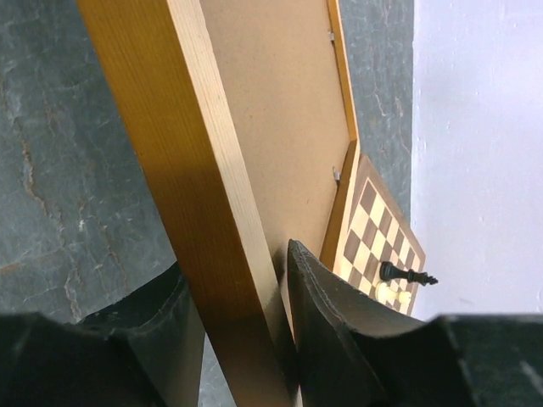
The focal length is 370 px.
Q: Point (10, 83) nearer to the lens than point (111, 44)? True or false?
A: false
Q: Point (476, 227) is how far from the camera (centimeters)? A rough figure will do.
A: 57 cm
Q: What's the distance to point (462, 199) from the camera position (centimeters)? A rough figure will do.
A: 57 cm
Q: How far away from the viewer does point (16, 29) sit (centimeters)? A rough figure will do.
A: 17 cm
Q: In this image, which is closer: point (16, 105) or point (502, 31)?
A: point (16, 105)
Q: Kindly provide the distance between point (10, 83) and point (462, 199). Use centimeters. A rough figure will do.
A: 58 cm
